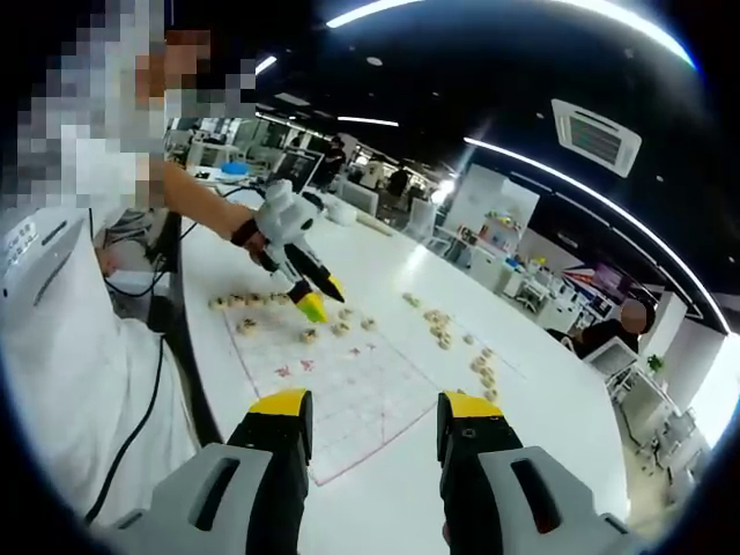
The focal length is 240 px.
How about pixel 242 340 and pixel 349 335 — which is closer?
pixel 242 340

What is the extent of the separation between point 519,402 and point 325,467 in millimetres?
399

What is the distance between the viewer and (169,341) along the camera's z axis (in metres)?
0.265

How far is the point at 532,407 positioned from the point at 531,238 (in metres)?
5.419

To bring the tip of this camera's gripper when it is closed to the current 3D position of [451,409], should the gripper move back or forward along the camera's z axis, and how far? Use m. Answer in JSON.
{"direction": "back", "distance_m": 0.041}

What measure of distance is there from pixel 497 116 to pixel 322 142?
12.231ft

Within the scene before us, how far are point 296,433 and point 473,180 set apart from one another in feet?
17.993

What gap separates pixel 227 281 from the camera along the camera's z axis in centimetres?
37.5

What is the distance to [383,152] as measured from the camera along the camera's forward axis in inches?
185.68

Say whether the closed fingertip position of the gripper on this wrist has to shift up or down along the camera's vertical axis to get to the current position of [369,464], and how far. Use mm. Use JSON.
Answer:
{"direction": "down", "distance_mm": 137}

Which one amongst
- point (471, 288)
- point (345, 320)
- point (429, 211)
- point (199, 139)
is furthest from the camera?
point (199, 139)

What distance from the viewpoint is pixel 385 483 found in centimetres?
18.4

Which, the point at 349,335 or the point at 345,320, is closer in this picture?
the point at 349,335

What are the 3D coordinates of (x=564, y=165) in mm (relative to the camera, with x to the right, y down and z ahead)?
(2939, -1767, 2576)

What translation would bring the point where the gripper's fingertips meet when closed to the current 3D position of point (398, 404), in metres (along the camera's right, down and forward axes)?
(0.022, 0.110, 0.169)

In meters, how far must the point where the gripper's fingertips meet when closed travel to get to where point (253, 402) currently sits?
0.181

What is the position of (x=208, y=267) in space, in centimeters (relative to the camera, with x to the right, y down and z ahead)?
(-30.9, -2.4, 38.1)

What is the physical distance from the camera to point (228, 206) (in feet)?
1.067

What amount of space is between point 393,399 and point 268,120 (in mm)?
5927

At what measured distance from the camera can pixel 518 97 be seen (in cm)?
182.7

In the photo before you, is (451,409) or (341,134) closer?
(451,409)

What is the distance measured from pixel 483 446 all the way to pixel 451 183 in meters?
5.376

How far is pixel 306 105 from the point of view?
14.267 ft

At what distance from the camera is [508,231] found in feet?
11.865

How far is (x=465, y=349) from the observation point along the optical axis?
19.65 inches

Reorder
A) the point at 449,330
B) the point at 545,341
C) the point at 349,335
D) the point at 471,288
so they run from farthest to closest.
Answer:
the point at 471,288, the point at 545,341, the point at 449,330, the point at 349,335

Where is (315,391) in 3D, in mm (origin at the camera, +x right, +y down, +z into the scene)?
(-71, 133, 267)
